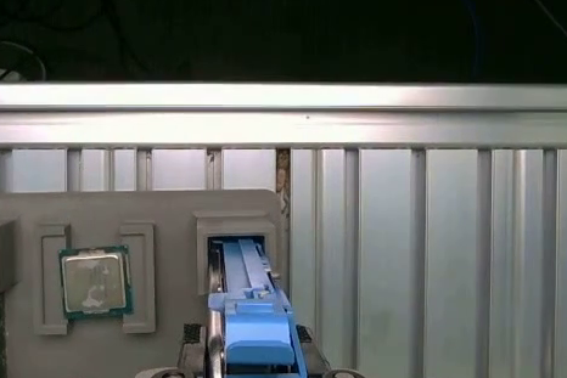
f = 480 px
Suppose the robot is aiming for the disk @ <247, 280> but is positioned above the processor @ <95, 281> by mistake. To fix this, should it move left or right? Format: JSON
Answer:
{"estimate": "right"}
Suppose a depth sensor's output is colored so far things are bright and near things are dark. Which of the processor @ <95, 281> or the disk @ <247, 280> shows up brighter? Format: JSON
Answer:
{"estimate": "the processor"}
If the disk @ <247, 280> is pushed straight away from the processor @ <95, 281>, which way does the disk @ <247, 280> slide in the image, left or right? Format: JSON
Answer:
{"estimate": "right"}
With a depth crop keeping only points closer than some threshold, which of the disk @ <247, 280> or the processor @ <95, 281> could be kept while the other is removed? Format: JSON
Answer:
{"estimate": "the disk"}
